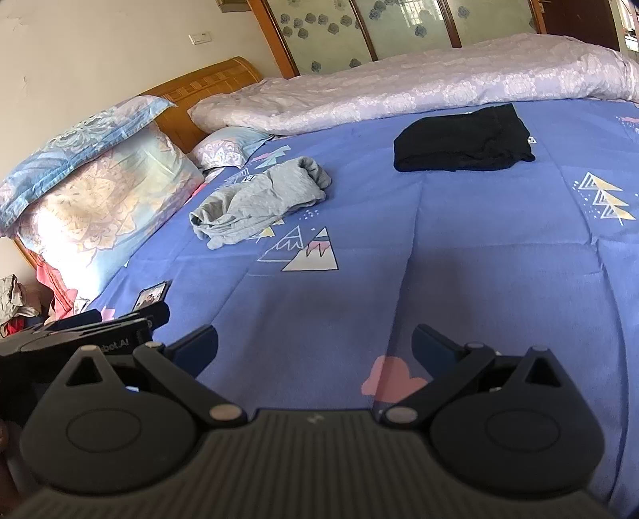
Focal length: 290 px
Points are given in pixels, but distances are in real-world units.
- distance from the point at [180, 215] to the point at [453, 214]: 721 millimeters
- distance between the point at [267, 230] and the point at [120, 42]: 1344 millimeters
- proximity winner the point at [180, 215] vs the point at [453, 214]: The point at [453, 214]
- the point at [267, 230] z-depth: 537 millimeters
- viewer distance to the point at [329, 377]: 261 millimeters
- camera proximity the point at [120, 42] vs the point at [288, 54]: The point at [120, 42]
